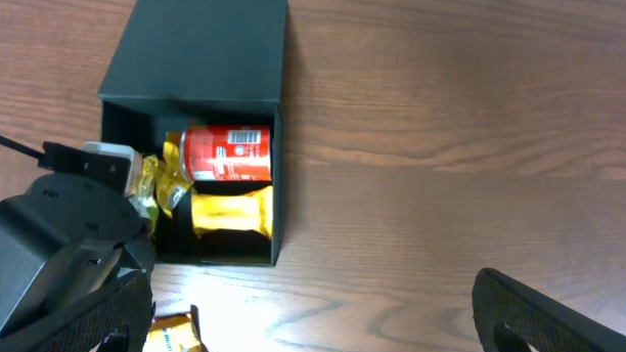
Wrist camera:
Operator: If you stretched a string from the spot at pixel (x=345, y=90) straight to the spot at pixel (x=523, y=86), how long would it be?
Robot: Approximately 24.5 cm
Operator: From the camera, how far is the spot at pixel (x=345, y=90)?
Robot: Approximately 44.7 cm
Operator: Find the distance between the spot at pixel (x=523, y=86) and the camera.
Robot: Approximately 45.6 cm
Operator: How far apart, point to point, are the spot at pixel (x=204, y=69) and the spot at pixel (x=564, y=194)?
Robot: Approximately 49.4 cm
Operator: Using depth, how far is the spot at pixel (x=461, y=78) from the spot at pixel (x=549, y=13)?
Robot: Approximately 15.6 cm
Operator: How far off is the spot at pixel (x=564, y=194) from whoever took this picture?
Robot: Approximately 45.2 cm
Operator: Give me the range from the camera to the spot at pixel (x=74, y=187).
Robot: Approximately 19.5 cm
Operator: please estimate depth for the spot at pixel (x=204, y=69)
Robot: Approximately 37.9 cm
